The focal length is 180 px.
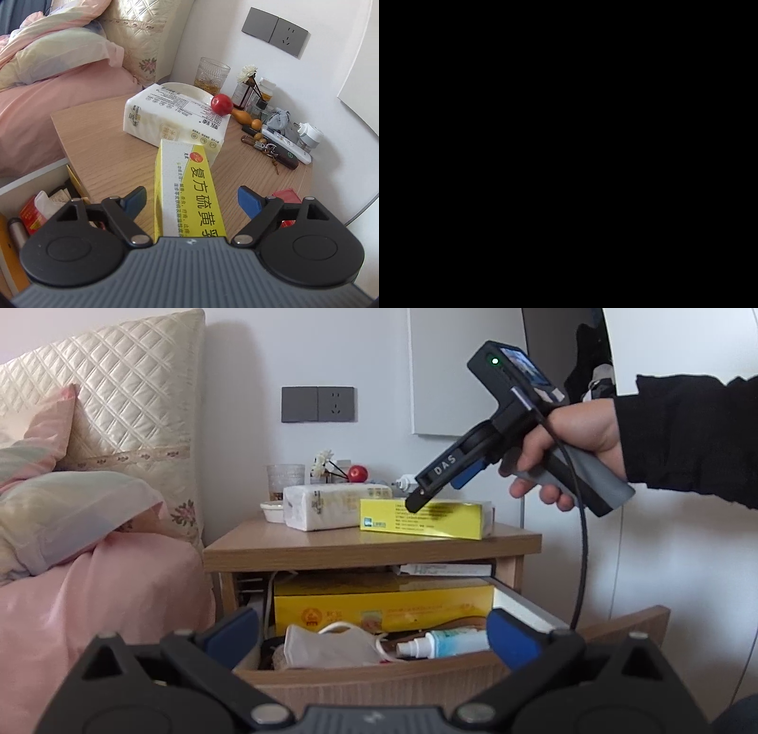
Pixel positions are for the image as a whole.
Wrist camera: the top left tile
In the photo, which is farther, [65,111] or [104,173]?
[65,111]

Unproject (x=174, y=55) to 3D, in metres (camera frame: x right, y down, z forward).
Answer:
(-0.061, -0.310, 0.539)

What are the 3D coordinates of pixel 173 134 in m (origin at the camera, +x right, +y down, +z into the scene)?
(-0.023, -0.015, 0.215)

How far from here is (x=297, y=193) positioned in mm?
259

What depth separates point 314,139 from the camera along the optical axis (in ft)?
1.120

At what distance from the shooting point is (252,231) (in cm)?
6.1

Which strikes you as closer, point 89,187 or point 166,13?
point 89,187

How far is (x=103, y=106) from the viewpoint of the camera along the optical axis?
276 mm

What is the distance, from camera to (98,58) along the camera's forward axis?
351 millimetres

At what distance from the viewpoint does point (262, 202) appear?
3.76 inches

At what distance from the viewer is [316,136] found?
1.107 feet

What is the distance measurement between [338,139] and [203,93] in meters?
0.383

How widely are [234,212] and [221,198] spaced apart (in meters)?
0.023

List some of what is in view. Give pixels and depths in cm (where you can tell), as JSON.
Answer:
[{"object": "glass", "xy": [213, 73]}, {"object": "tissue pack", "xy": [172, 120], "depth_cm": 20.8}, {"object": "red ball", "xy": [222, 104], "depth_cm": 23.2}, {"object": "white remote", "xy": [287, 144], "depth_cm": 34.8}]

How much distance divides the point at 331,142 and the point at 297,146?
133 mm

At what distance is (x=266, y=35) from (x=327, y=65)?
0.179m

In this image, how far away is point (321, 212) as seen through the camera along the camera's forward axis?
6.8cm

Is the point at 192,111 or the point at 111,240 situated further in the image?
the point at 192,111
